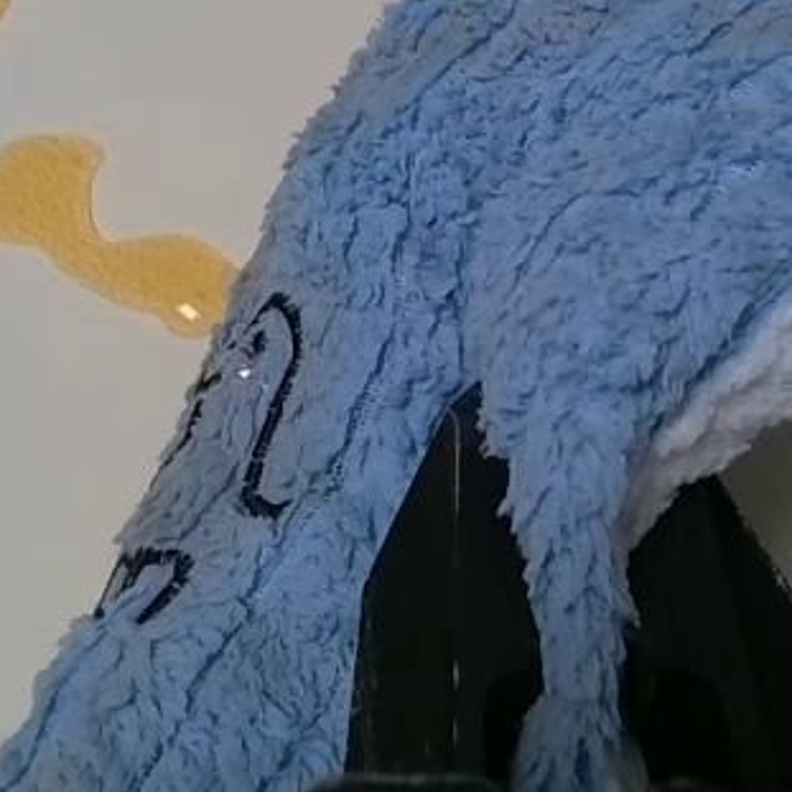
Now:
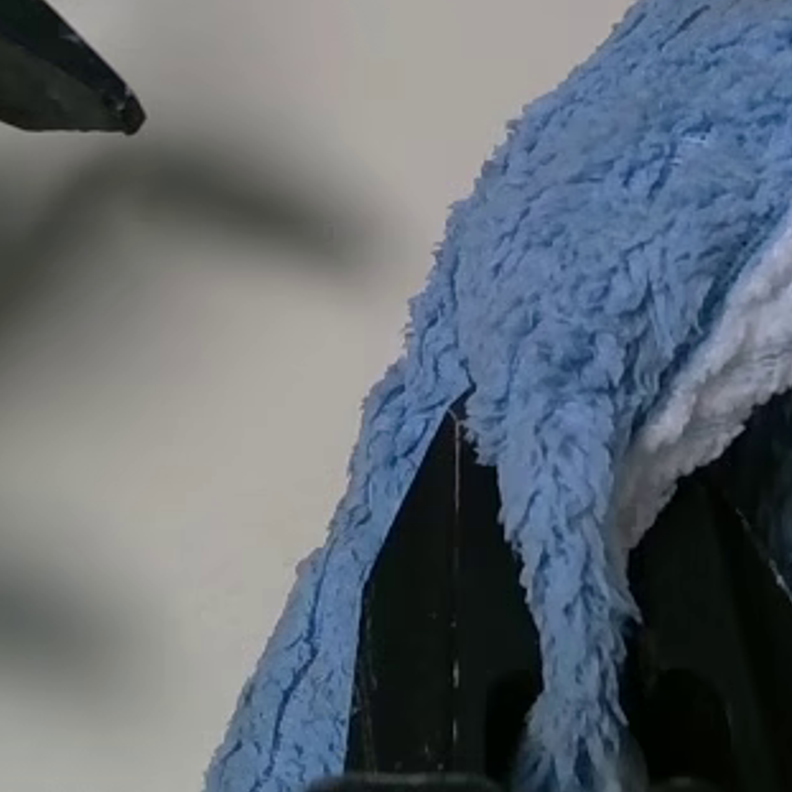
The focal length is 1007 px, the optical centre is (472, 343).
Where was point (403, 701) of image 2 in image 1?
on the gripper
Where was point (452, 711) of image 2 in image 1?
on the gripper
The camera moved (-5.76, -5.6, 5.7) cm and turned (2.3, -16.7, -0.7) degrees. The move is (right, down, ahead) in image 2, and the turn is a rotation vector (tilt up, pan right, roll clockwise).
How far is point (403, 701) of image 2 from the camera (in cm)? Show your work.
Same point in image 1: it moves with the camera, so can't triangulate
Depth ≈ 7.4 cm
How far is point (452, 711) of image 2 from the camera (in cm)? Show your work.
Same point in image 1: it moves with the camera, so can't triangulate
Depth ≈ 7.3 cm
